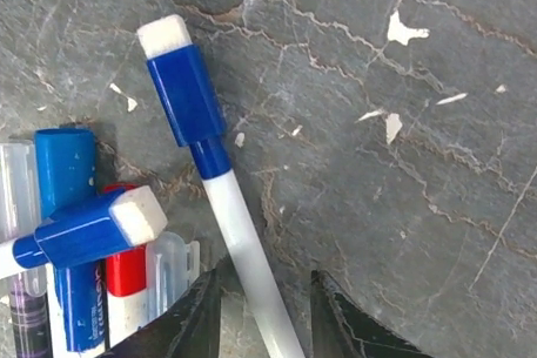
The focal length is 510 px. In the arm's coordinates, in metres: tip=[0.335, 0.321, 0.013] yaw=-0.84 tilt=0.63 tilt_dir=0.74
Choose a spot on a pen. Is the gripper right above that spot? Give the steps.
Pen: pixel (175, 62)
Spot straight below the gripper: (265, 280)
Error right in the picture: about -0.021 m
Error up in the picture: about 0.060 m
Picture right, in the arm's axes = (cos(yaw), sin(yaw)) = (cos(-0.84), sin(-0.84)) = (0.667, -0.745)
Picture up, in the arm's axes = (-sin(yaw), cos(yaw)) = (0.745, 0.667)
Move = error right * picture right + error up * picture up = -0.021 * (0.667, -0.745) + 0.060 * (0.745, 0.667) = (0.031, 0.056) m
Target = tip + move = (0.335, 0.321) + (0.031, 0.056) = (0.366, 0.377) m
Distance to move = sqrt(0.031^2 + 0.056^2) = 0.064 m
Lined up (within 0.02 m)? 0.064 >= 0.02, so no
